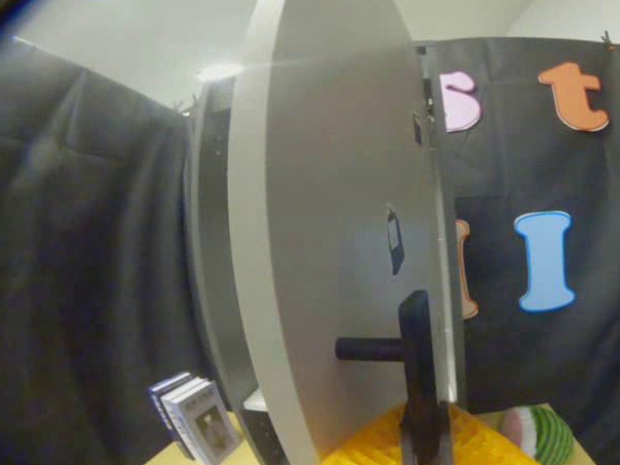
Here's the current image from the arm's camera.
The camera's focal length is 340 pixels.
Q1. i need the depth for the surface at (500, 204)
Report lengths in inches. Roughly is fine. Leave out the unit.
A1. 29

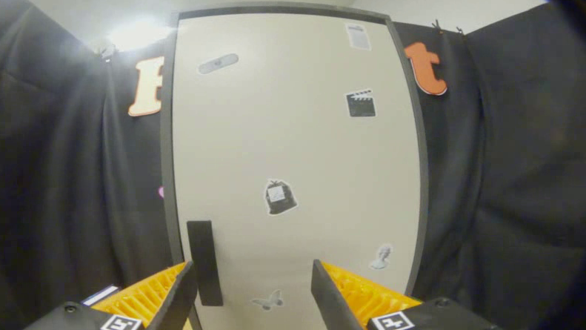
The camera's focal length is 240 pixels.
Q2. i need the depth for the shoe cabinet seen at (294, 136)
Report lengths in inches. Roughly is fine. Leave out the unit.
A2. 11

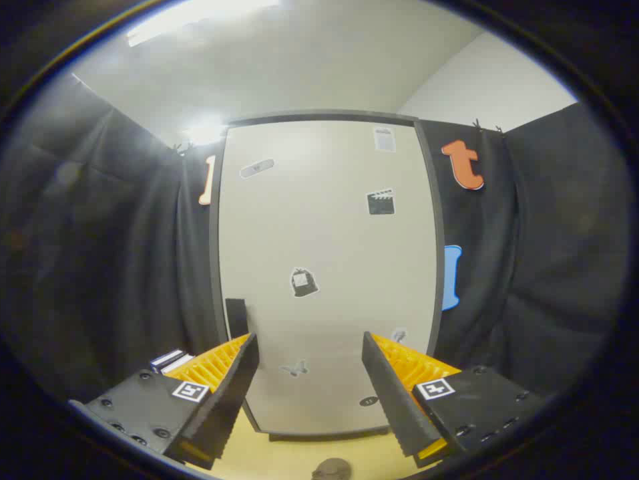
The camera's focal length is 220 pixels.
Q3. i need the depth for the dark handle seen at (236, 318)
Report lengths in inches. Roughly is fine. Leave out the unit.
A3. 11

